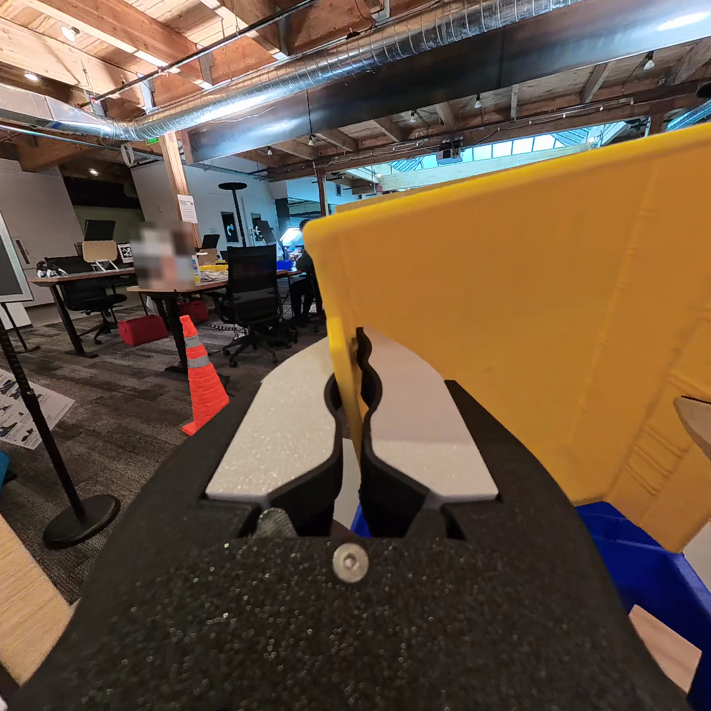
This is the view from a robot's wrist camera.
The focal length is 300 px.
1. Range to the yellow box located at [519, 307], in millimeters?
It's 201 mm away.
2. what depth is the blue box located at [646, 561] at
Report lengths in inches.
I'd estimate 11.0 in.
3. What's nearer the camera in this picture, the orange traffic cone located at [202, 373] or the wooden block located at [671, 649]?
The wooden block is the nearer one.
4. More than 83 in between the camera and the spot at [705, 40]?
Yep
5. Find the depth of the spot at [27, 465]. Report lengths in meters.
Around 1.607 m.
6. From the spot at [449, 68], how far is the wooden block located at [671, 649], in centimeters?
It's about 438.7 cm.
